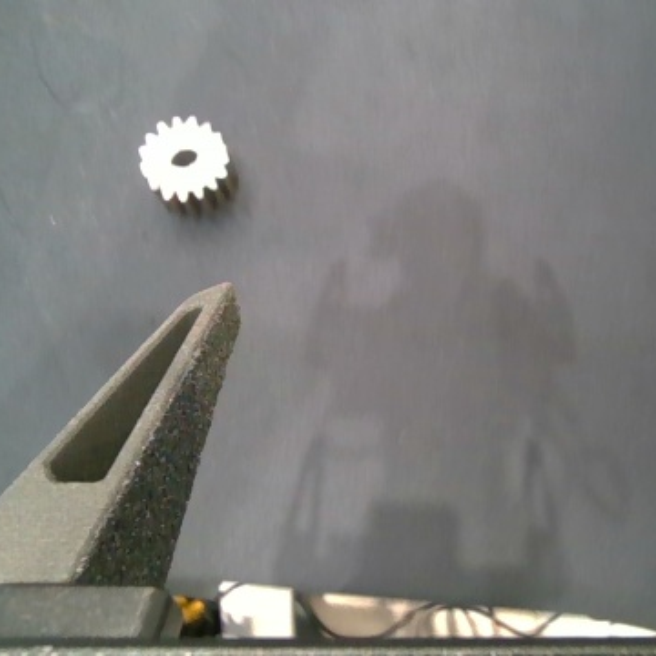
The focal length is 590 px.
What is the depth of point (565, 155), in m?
0.33
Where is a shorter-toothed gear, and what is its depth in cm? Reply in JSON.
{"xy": [186, 164], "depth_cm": 29.7}
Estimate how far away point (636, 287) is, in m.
0.31
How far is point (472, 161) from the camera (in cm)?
32.2
